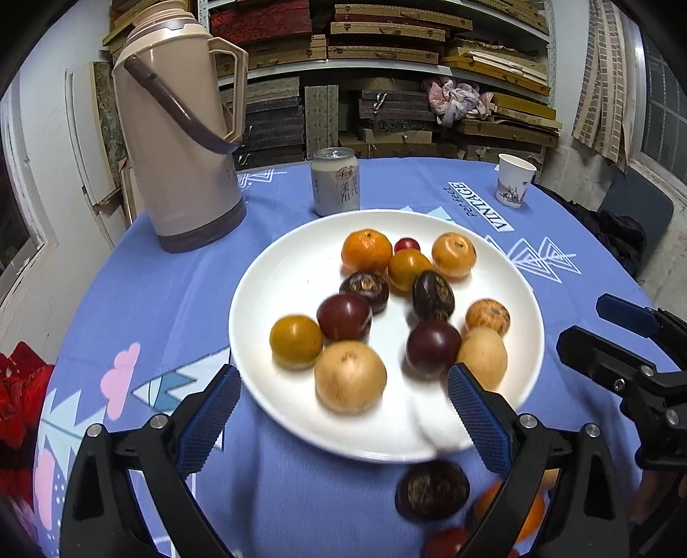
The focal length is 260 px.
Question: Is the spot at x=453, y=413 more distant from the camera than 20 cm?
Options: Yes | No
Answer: No

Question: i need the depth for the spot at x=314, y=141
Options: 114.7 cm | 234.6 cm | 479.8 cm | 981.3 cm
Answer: 114.7 cm

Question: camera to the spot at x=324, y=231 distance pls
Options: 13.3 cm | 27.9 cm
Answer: 27.9 cm

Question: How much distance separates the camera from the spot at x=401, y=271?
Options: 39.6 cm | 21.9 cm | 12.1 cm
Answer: 21.9 cm

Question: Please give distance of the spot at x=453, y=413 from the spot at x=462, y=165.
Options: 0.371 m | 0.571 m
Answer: 0.571 m

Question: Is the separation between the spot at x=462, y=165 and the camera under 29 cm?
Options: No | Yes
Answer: No

